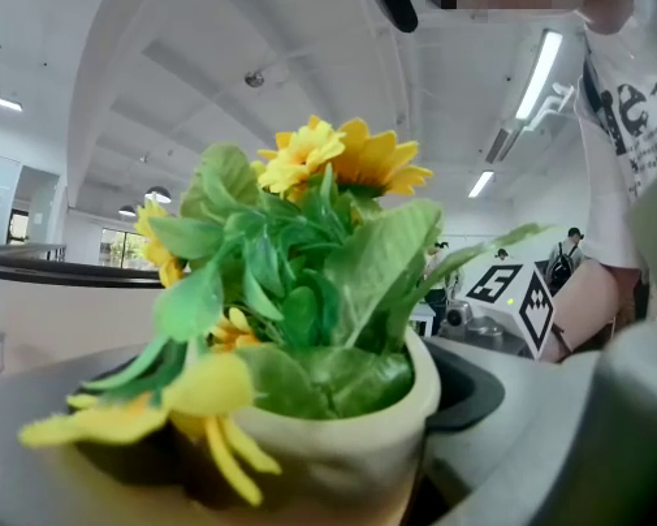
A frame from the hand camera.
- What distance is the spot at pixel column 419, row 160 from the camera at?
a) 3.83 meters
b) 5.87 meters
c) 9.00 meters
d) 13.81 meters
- a)
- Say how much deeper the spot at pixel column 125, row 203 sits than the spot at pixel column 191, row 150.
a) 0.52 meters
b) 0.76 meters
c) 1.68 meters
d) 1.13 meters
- a)
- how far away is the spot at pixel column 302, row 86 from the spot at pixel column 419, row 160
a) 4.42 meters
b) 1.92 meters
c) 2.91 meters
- c)
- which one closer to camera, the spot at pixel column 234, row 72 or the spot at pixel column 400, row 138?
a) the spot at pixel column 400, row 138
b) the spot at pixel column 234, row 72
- b)
